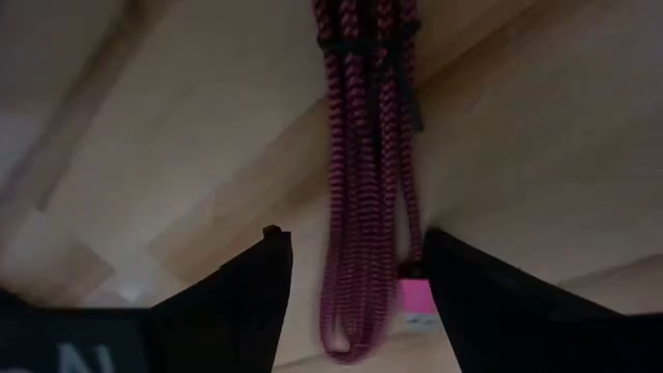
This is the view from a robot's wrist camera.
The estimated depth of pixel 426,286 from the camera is 4.4 in.
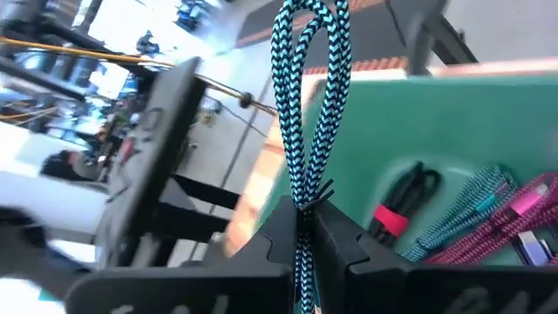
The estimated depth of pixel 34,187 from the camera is 147.0 in.
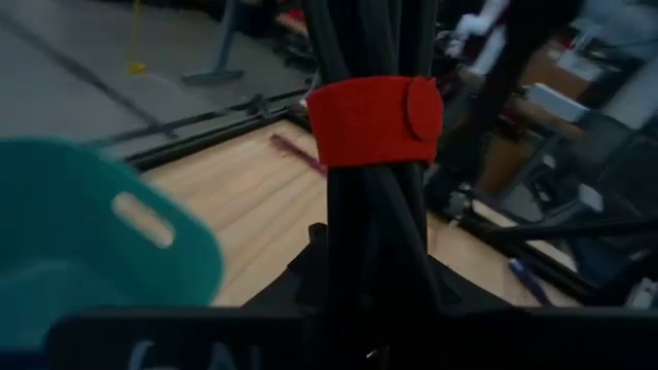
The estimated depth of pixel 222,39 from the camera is 112.7 in.
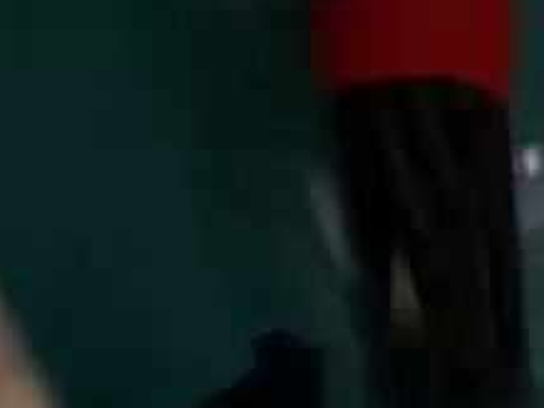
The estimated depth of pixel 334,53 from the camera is 4.8 in.
